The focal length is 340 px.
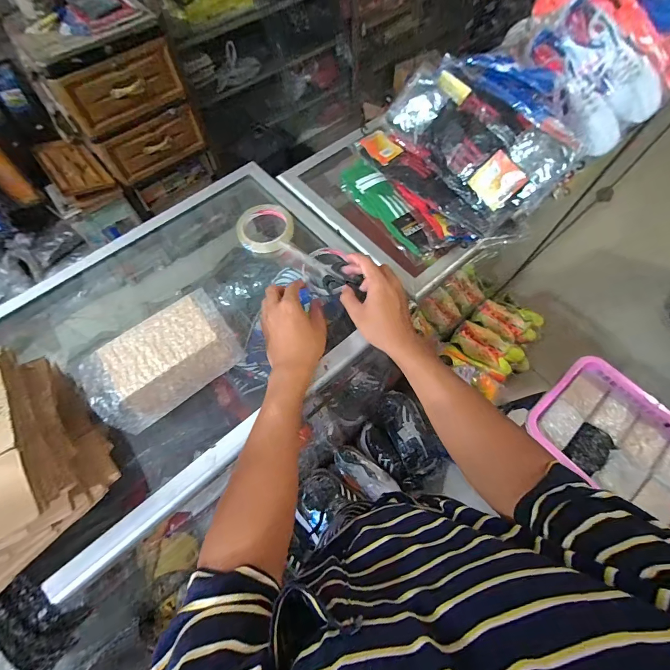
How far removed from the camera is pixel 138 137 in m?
1.347

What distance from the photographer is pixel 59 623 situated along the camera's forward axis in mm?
385

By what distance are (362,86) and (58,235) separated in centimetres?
184.4

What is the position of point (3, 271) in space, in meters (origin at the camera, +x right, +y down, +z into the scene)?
(-1.495, -0.286, 1.533)

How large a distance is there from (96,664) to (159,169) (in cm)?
165.0

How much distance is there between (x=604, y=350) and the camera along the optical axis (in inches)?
74.97

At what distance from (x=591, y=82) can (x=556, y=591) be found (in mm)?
798

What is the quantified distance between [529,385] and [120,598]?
5.048ft

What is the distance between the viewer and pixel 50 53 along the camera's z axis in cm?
107.9

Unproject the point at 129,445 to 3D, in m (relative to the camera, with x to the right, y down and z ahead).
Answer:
(-0.325, 0.175, 0.538)

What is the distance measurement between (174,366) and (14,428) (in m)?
0.162

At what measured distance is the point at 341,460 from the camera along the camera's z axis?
44.96 inches

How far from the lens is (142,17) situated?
1122 mm

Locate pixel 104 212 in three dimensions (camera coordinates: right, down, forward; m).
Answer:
(-0.984, -0.522, 1.449)

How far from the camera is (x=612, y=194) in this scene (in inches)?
79.97

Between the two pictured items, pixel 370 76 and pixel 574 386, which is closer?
pixel 574 386

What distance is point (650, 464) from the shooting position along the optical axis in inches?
34.13

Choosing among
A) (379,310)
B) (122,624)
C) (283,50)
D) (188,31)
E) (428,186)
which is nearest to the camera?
(379,310)

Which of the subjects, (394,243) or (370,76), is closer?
(394,243)

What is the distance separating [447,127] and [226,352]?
52.1 centimetres

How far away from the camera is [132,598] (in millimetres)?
902

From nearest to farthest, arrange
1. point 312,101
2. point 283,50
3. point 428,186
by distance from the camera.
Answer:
point 428,186 < point 283,50 < point 312,101

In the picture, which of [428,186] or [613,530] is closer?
[613,530]
